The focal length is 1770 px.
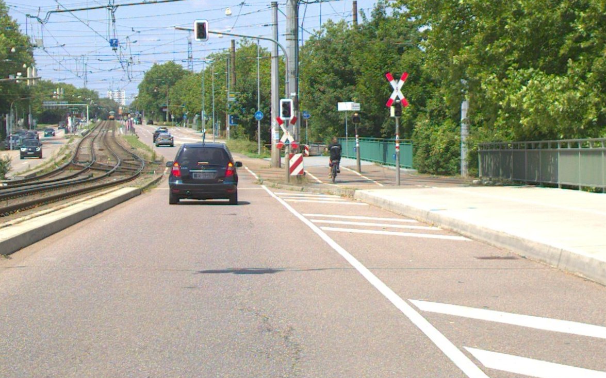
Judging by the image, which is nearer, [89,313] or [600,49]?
[89,313]

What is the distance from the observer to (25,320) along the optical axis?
13.9 meters

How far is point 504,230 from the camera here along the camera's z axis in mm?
25563

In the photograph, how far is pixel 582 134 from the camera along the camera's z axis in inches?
1760

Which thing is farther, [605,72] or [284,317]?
[605,72]

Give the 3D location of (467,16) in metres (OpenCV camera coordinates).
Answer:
(4.57, -4.79, 49.23)

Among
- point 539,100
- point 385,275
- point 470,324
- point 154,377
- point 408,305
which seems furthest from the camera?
point 539,100

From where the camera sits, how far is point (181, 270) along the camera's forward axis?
63.1 feet

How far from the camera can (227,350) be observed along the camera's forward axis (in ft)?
39.8

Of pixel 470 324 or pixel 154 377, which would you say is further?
pixel 470 324

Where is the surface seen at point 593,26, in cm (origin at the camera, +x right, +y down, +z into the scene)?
(753, -420, 4590)

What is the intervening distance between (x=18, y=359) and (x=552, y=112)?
34083 millimetres

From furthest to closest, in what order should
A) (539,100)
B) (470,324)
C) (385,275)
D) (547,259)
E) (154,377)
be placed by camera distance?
(539,100) → (547,259) → (385,275) → (470,324) → (154,377)

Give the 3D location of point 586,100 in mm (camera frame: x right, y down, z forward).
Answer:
(7077, -2205, 44271)

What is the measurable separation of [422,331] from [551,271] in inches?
253

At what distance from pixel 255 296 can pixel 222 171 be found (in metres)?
28.1

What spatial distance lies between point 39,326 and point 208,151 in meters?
31.0

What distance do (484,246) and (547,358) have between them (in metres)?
12.4

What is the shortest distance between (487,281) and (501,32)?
29345mm

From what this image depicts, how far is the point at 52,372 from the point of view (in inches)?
433

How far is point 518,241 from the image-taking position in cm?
2417

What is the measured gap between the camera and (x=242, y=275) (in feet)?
60.8

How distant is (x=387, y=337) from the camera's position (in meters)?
12.9
